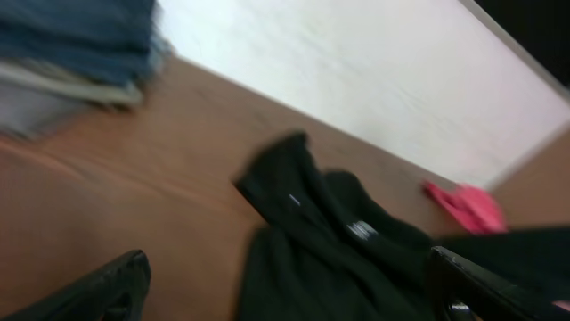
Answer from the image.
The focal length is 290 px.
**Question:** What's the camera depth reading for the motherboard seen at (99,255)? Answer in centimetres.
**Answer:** I don't see the motherboard anywhere in the frame.

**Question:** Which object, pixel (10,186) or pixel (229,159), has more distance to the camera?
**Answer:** Pixel (229,159)

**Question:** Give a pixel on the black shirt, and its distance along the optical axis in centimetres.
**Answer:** (330,241), 35 cm

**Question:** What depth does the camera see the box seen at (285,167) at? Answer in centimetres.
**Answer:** I can't tell, because I don't see any box.

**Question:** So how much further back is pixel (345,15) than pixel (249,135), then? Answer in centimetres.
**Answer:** 7 cm

